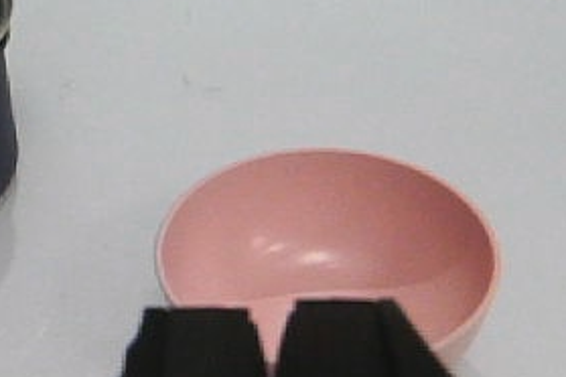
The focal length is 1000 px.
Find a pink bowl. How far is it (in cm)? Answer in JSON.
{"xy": [291, 225], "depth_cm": 45.3}
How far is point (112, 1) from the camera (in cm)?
71.9
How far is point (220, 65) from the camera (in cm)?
63.5
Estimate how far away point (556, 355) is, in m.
0.417
